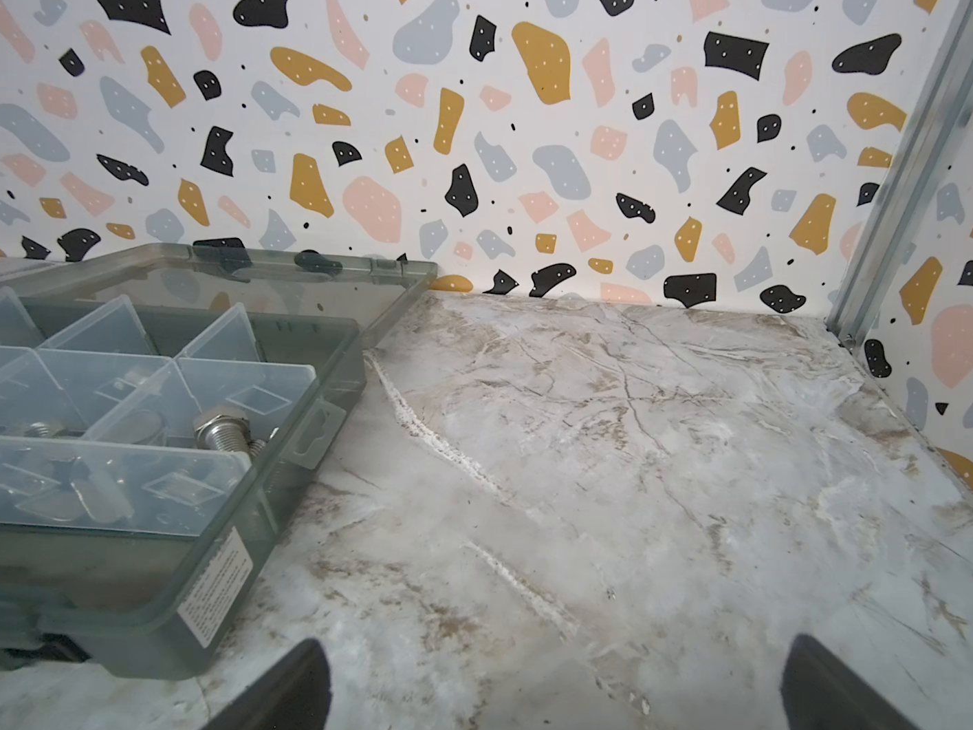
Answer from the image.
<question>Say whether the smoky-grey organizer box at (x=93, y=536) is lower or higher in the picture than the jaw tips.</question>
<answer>higher</answer>
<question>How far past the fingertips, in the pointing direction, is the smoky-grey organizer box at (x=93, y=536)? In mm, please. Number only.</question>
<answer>108</answer>
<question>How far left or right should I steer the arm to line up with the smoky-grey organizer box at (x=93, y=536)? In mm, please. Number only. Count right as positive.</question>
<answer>-226</answer>
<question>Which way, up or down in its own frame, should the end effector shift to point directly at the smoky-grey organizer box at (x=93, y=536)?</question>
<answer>down</answer>
